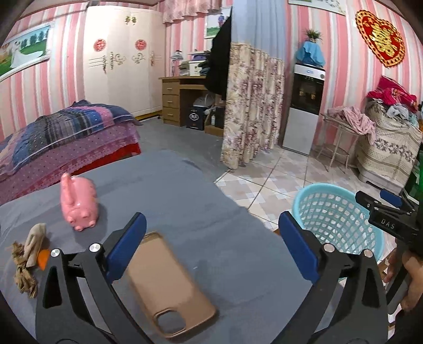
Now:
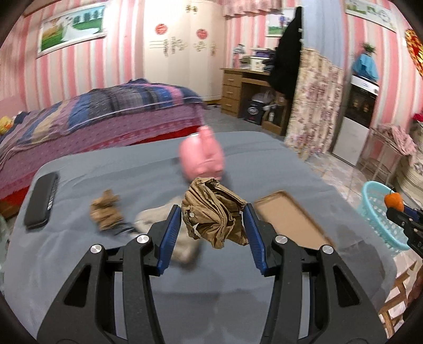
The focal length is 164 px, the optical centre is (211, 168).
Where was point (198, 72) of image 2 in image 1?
[139, 85]
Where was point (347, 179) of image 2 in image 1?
[301, 171]
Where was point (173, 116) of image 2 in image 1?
[105, 138]
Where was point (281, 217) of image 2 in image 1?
[148, 266]
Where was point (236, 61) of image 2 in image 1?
[175, 68]
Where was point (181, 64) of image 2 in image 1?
[121, 79]
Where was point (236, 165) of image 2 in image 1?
[119, 201]
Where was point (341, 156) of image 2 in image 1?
[292, 147]
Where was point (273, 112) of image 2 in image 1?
[214, 115]
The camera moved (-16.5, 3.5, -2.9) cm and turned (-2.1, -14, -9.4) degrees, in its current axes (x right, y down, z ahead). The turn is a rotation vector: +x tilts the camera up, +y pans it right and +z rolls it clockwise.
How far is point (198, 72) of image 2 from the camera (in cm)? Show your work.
Match in image 1: (139, 85)
Lens distortion: too large to triangulate
Depth by eye ≈ 248.6 cm
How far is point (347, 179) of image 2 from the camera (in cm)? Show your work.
Match in image 1: (301, 171)
Lens distortion: too large to triangulate
Depth by eye ≈ 115.8 cm
